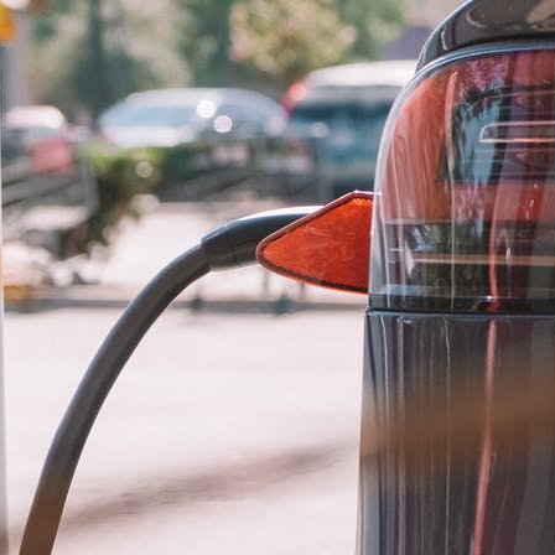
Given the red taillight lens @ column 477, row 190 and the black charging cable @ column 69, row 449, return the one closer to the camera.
The red taillight lens.

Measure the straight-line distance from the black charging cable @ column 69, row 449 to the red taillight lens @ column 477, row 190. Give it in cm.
90.2 centimetres.

